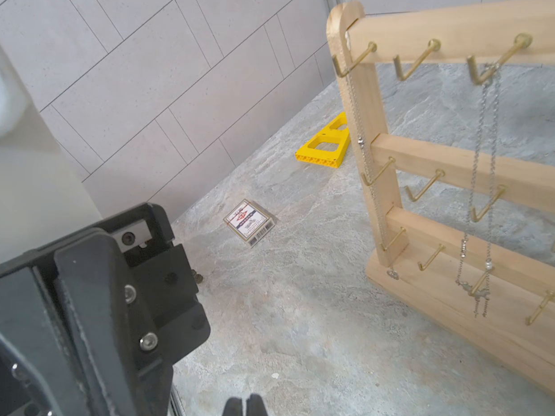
<question>Could you check which is nearer to the camera, the surface at 84,405 or the pale wooden jewelry display stand located at 523,180?</question>
<answer>the surface at 84,405</answer>
<question>Could you check which is nearer to the camera, the surface at 108,267 or the surface at 262,312?</question>
<answer>the surface at 108,267</answer>
<question>Could you check which is nearer to the camera, the surface at 316,323 or the surface at 105,124?</question>
<answer>the surface at 316,323</answer>
<question>What's the depth to the surface at 126,345?</question>
<answer>around 3.1 inches</answer>
<question>If you measured straight from the pale wooden jewelry display stand located at 523,180 to the surface at 68,375 with a ruler, what would you get?</question>
<answer>around 9.9 inches</answer>
